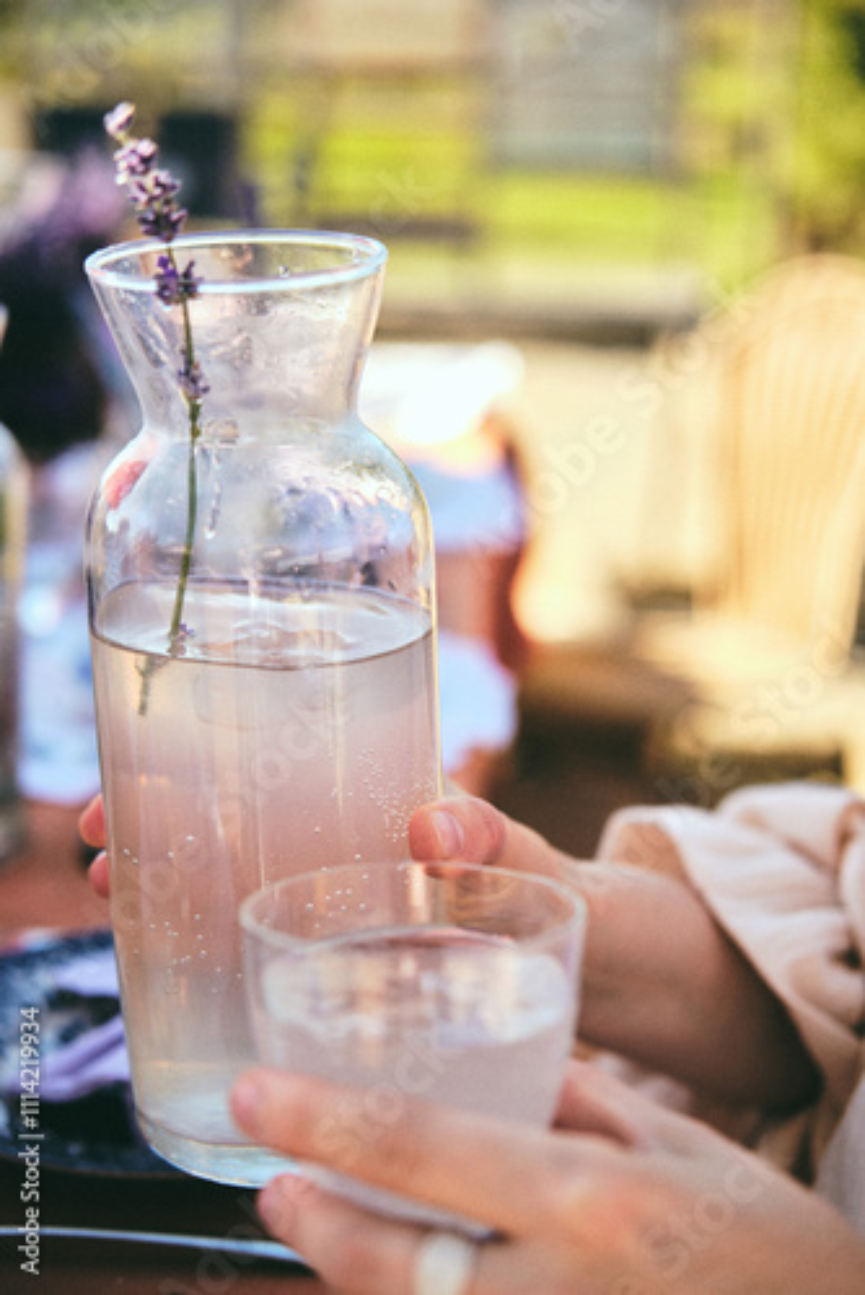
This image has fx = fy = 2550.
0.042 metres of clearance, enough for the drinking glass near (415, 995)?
no

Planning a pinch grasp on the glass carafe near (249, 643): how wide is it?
0.092 metres

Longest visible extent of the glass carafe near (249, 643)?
0.257 metres

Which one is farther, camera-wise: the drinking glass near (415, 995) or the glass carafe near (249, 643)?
the glass carafe

